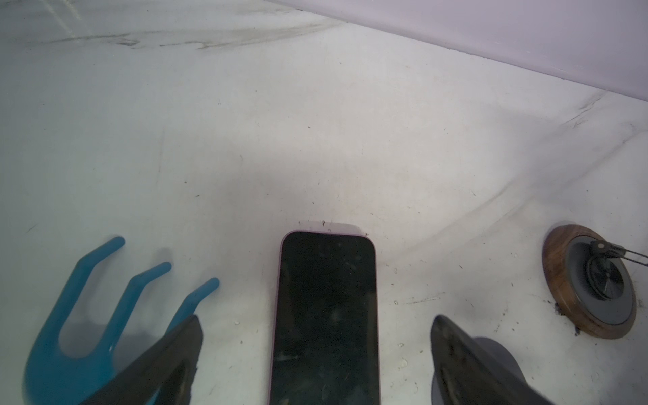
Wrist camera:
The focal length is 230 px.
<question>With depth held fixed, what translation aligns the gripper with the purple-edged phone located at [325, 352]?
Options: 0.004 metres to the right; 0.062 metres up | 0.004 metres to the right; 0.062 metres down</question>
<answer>0.004 metres to the right; 0.062 metres down</answer>
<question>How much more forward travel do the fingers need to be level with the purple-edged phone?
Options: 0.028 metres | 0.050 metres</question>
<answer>0.028 metres</answer>
